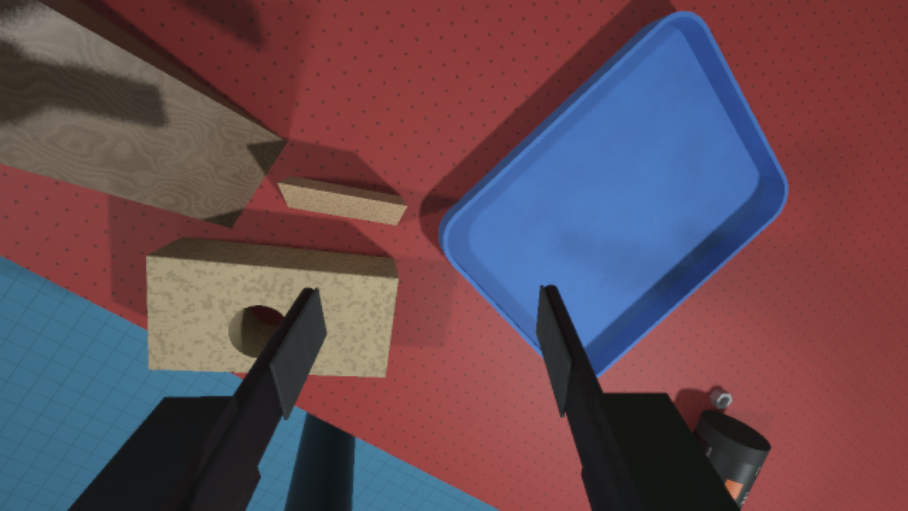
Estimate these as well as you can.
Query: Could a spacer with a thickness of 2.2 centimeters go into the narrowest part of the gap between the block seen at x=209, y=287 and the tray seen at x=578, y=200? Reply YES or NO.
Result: YES
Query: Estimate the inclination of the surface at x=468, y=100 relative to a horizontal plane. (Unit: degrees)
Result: 0 deg
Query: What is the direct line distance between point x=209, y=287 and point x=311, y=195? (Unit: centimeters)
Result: 7.8 centimeters
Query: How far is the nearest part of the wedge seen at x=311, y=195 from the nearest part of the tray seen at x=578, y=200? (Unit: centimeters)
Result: 3.0 centimeters
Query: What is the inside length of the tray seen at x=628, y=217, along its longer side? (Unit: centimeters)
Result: 23.2 centimeters
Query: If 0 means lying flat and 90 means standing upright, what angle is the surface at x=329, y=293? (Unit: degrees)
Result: 0 deg
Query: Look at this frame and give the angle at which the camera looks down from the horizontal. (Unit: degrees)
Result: 71 deg
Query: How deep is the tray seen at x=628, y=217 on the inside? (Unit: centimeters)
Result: 1.8 centimeters
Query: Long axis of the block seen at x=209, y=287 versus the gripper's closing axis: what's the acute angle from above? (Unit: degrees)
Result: 10 deg
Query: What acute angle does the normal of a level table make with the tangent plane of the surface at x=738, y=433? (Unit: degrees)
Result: 0 deg
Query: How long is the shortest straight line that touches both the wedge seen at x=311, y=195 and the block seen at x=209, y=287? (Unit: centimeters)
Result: 2.5 centimeters
